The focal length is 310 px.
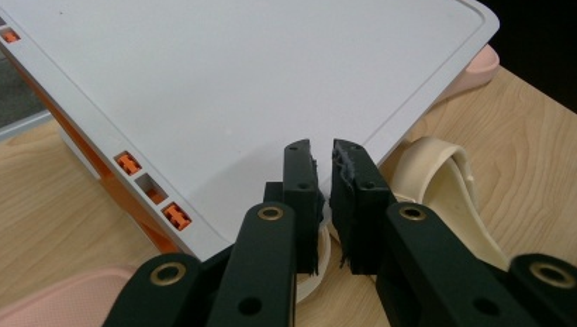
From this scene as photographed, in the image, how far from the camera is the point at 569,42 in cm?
62.9

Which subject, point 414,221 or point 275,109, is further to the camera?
point 275,109

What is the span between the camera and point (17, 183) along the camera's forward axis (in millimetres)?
265

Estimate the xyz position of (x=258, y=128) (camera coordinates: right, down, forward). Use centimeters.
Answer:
(-1.3, -1.5, 13.6)

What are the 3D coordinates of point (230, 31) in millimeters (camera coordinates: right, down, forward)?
(-33, -75, 173)

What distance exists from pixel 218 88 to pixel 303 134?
49 mm

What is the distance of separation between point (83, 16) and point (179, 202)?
13.3cm

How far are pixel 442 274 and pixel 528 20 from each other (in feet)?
2.811

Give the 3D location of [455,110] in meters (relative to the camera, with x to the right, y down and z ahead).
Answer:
(0.224, -0.071, 0.406)

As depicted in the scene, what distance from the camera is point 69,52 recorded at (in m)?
0.144

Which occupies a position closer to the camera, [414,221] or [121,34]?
[414,221]

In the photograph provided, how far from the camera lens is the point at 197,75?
152mm

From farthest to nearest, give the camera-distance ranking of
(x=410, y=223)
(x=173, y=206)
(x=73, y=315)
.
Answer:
(x=73, y=315) → (x=173, y=206) → (x=410, y=223)

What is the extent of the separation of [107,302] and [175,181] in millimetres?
180

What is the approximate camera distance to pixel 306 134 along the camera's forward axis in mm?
137

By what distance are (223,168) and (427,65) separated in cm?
13.4

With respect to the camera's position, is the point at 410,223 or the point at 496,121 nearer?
the point at 410,223

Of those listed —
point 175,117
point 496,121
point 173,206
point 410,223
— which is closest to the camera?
point 410,223

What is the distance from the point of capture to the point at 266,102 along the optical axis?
14.8cm

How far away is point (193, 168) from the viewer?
0.115 metres

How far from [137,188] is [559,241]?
40.9 centimetres

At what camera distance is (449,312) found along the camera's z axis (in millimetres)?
47

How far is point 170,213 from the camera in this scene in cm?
9.9
